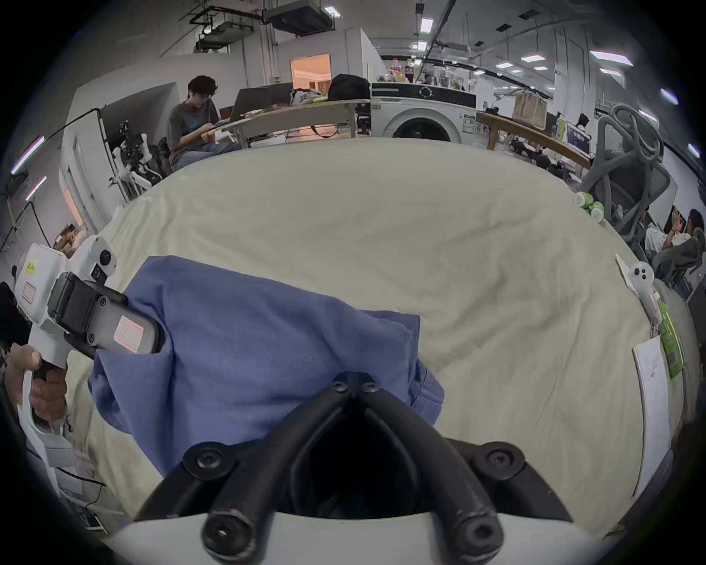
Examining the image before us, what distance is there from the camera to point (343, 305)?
0.125 meters

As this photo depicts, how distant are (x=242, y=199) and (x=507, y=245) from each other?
15.76 inches

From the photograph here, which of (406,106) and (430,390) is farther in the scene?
(406,106)

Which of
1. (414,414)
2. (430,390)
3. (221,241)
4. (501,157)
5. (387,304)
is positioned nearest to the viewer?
(414,414)

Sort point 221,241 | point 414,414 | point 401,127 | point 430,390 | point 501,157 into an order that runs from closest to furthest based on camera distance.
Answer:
point 414,414 < point 430,390 < point 221,241 < point 501,157 < point 401,127

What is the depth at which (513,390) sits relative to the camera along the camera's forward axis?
0.331 feet

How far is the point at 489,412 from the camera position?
0.313ft

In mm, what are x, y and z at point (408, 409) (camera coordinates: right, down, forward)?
(22, 50, 72)

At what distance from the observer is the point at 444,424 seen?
98mm

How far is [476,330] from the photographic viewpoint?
0.445 feet

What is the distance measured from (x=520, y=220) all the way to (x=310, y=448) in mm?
348

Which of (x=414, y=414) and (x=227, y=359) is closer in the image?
(x=414, y=414)

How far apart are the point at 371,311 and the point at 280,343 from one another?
67mm

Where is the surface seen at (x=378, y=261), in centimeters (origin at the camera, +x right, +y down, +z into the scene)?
(2.3, -1.9, 18.7)

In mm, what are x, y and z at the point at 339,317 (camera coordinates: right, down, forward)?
(-8, 21, 122)

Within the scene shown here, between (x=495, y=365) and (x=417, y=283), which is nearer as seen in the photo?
(x=495, y=365)

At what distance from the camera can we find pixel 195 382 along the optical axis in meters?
0.107

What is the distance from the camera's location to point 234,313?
128mm

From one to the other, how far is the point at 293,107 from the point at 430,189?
37.90 inches

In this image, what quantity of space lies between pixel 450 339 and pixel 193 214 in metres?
0.433

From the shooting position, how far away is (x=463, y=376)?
0.379 ft

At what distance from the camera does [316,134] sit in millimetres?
1359

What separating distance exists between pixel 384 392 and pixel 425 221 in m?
0.201
